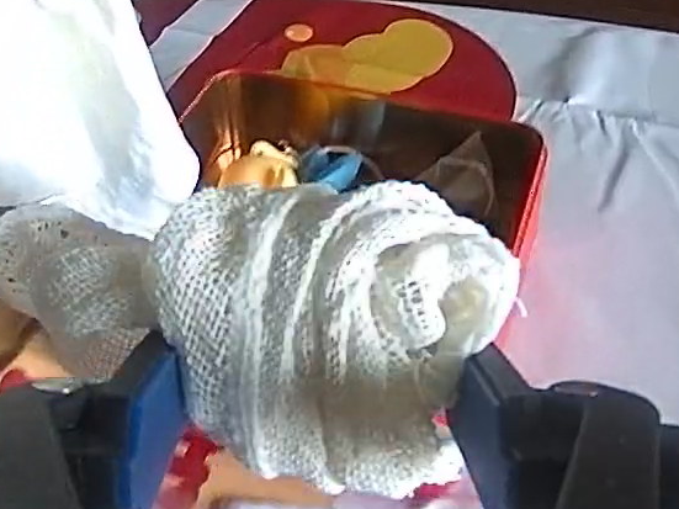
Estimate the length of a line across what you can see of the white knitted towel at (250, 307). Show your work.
True span ≈ 4.1 cm
Opposite edges: (250, 189), (250, 467)
Span in the image = 467 - 189 = 278 px
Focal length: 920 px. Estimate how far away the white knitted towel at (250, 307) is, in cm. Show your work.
Distance from the camera = focal length · true span / span in the image = 920 · 4.1 / 278 = 13.6 cm
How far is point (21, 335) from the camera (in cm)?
42.5
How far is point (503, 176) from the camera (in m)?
0.45
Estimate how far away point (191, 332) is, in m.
0.13
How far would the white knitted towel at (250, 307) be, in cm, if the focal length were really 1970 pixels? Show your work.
Distance from the camera = focal length · true span / span in the image = 1970 · 4.1 / 278 = 29.1 cm
